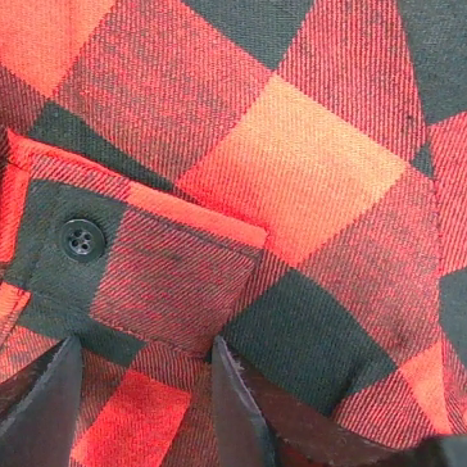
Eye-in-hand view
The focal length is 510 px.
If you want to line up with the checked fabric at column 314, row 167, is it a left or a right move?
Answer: Right.
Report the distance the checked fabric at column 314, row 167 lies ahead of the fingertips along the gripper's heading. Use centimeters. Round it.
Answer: 2 cm.
